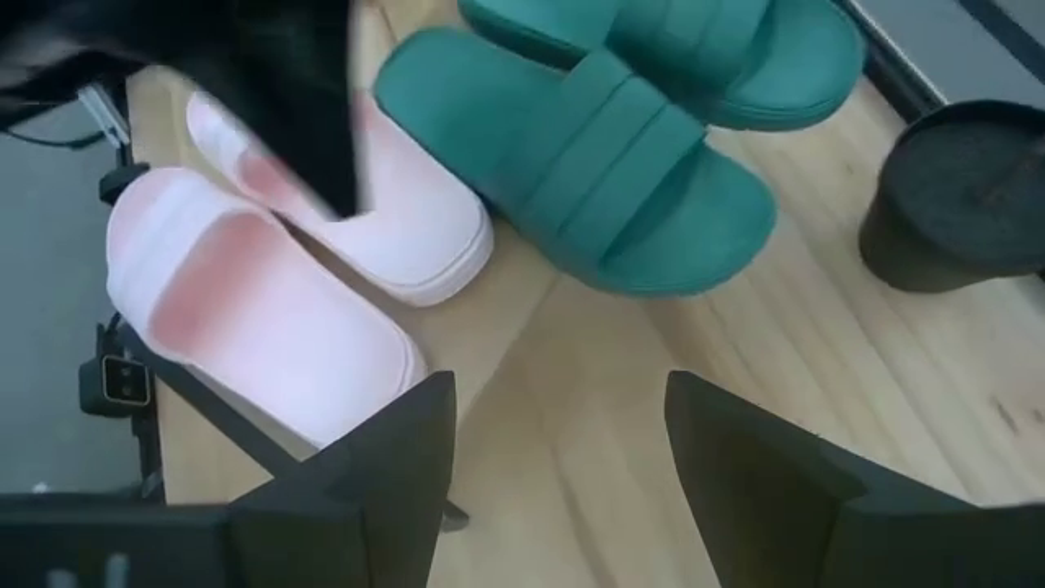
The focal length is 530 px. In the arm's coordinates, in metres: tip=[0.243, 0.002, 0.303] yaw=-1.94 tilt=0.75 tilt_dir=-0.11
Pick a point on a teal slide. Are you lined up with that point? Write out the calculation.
Teal slide: at (575, 147)
Spot straight below the gripper: (628, 469)
Error right in the picture ≈ -0.009 m
Error up in the picture ≈ 0.145 m
Picture right, in the arm's axes = (cos(yaw), sin(yaw)) = (cos(-1.94), sin(-1.94)) = (-0.361, -0.933)
Picture up, in the arm's axes = (-sin(yaw), cos(yaw)) = (0.933, -0.361)
Move = error right × picture right + error up × picture up = -0.009 × (-0.361, -0.933) + 0.145 × (0.933, -0.361) = (0.139, -0.044) m
Goal = tip + move = (0.243, 0.002) + (0.139, -0.044) = (0.382, -0.042) m
Length of the move = √(0.139² + (-0.044)²) = 0.146 m
Lined up (within 0.02 m)? 0.146 ≥ 0.02, so no
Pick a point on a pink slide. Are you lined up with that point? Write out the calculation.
Pink slide: at (231, 301)
Spot straight below the gripper: (628, 469)
Error right in the picture ≈ -0.210 m
Error up in the picture ≈ 0.082 m
Picture right, in the arm's axes = (cos(yaw), sin(yaw)) = (cos(-1.94), sin(-1.94)) = (-0.361, -0.933)
Picture up, in the arm's axes = (-sin(yaw), cos(yaw)) = (0.933, -0.361)
Move = error right × picture right + error up × picture up = -0.210 × (-0.361, -0.933) + 0.082 × (0.933, -0.361) = (0.152, 0.166) m
Goal = tip + move = (0.243, 0.002) + (0.152, 0.166) = (0.395, 0.168) m
Length of the move = √(0.152² + 0.166²) = 0.225 m
Lined up (within 0.02 m)? 0.225 ≥ 0.02, so no
